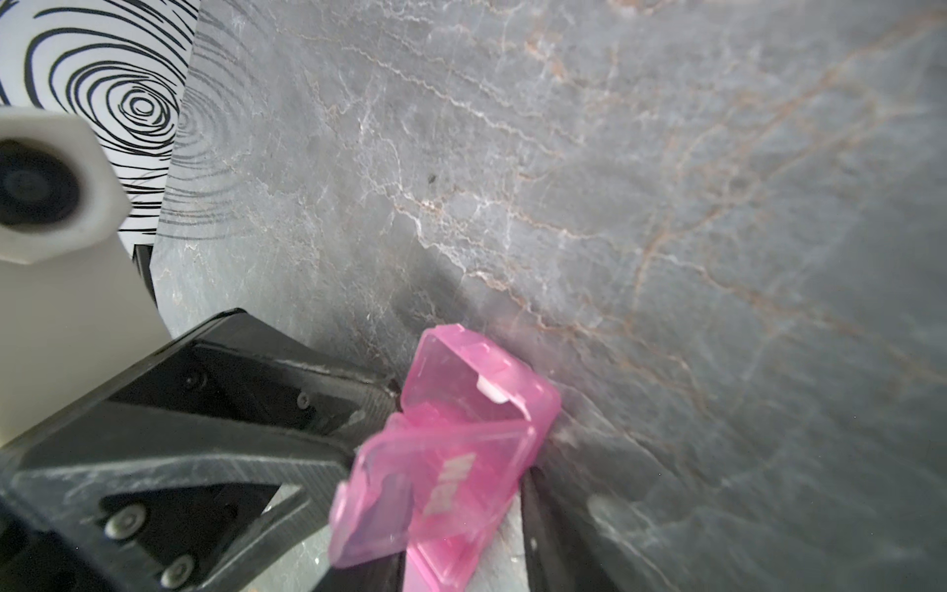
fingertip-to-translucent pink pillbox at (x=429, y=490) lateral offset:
Left: 0.8 centimetres.
